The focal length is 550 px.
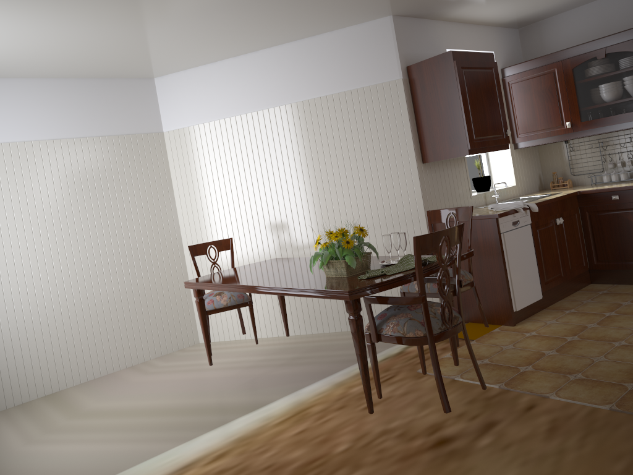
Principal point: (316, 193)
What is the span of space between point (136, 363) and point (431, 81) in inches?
132

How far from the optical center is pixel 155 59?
4403 millimetres

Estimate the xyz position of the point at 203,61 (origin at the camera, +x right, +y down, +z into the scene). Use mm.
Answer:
(-976, -1137, 4701)

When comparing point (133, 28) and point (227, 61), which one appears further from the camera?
point (227, 61)

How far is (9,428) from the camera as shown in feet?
11.7

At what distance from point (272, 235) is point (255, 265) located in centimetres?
98

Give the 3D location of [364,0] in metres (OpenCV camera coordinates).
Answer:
(0.33, -1.35, 3.82)

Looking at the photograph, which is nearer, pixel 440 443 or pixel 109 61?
pixel 440 443

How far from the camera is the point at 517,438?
2.35m

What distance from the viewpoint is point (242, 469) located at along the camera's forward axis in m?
2.50

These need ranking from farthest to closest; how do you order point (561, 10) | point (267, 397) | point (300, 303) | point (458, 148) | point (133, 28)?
point (561, 10) > point (300, 303) > point (458, 148) > point (133, 28) > point (267, 397)

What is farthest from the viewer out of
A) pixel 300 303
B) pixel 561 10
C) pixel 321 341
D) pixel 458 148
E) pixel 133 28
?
pixel 561 10

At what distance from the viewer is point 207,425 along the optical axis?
307 centimetres

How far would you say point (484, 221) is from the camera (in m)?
3.95

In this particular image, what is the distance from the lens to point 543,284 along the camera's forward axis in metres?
4.18

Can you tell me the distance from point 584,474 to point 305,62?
11.4 feet

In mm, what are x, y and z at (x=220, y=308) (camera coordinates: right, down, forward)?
(-662, 789, 3764)

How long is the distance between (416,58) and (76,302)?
337 centimetres

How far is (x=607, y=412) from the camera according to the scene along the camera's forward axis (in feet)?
8.02

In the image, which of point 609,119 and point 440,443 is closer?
point 440,443

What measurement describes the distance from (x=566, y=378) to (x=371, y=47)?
108 inches

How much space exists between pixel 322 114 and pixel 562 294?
2419 millimetres

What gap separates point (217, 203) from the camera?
4.85 m
